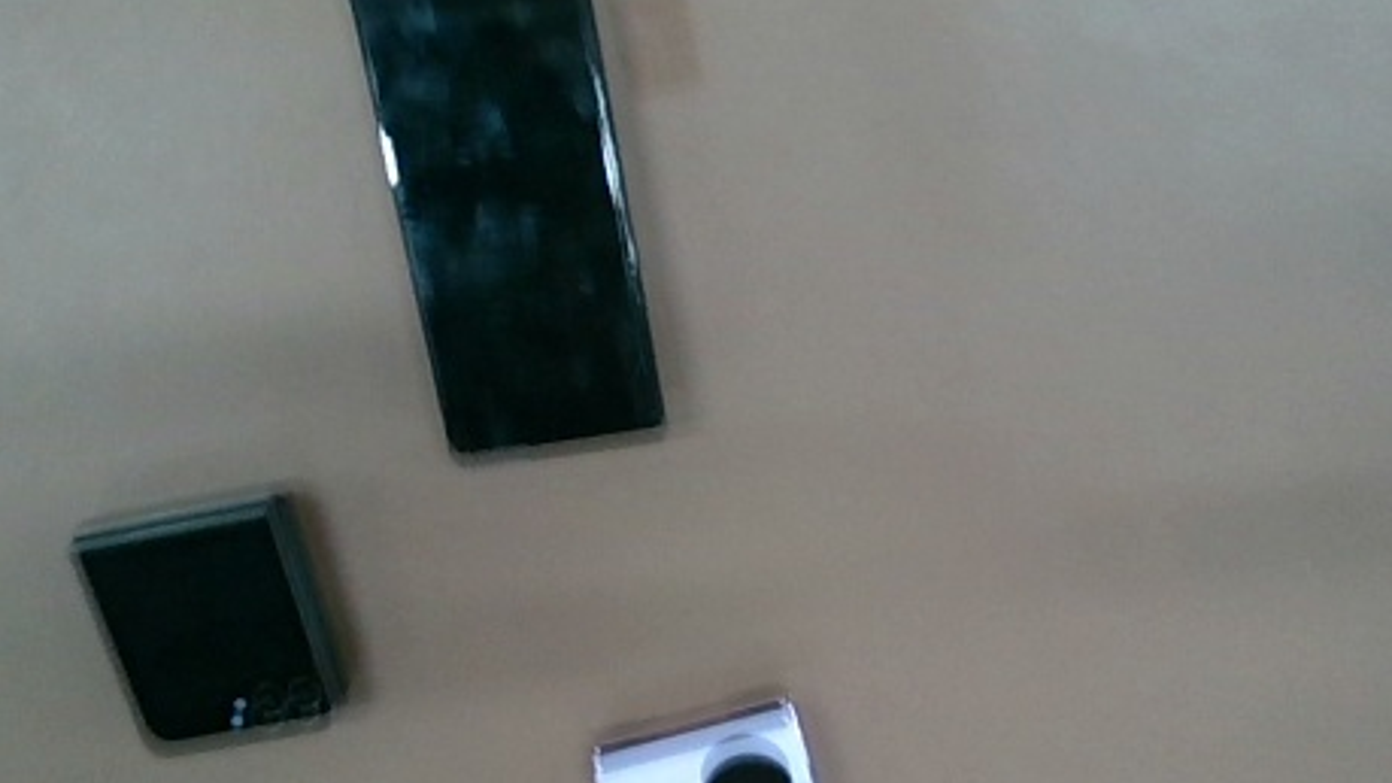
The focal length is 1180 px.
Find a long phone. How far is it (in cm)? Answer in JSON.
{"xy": [504, 186], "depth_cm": 37.2}
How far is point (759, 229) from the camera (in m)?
0.382
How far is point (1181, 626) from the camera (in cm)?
41.9
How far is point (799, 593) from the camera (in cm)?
41.7
